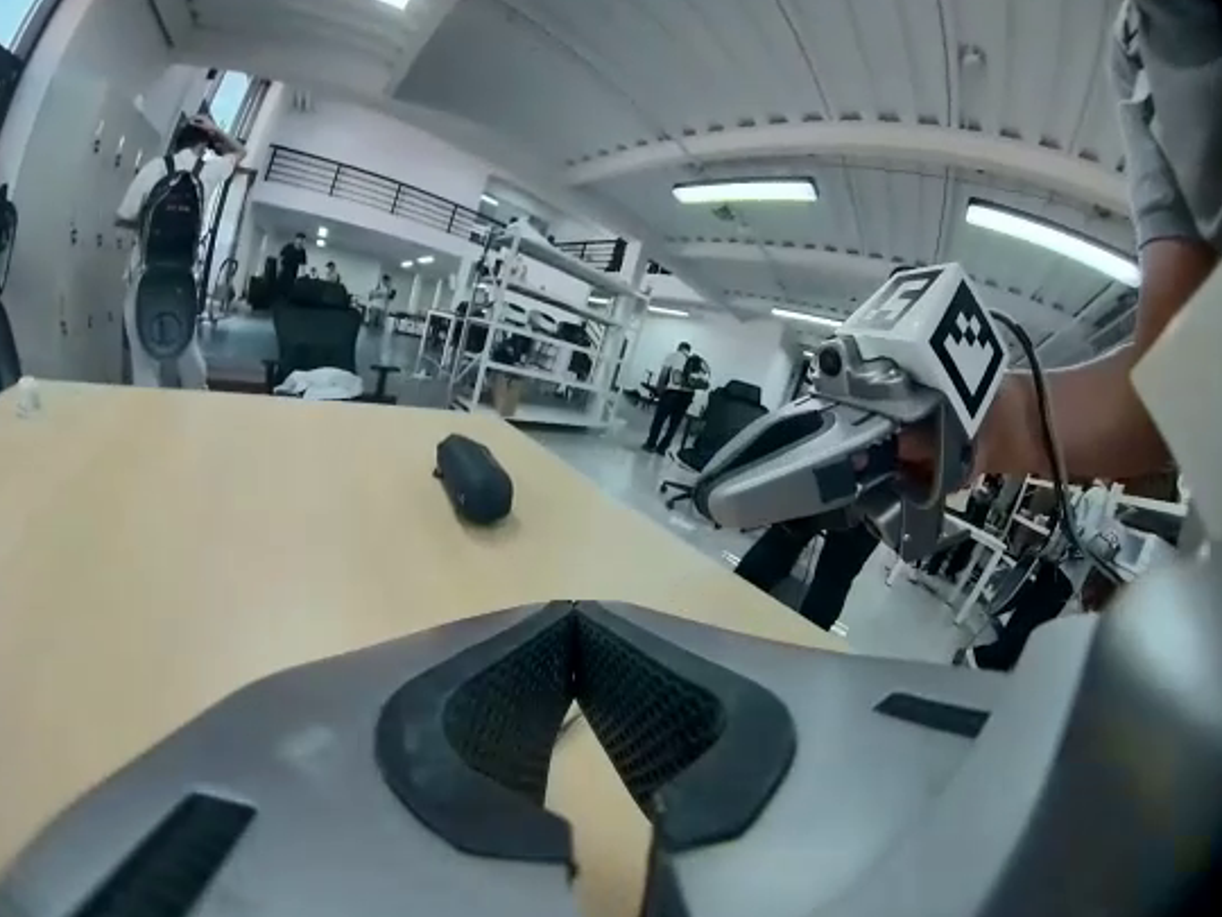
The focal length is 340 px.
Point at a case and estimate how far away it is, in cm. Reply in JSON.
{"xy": [471, 481], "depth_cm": 34.2}
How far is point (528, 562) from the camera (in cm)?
32.5
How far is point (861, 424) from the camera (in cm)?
14.4
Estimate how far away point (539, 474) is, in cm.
54.9
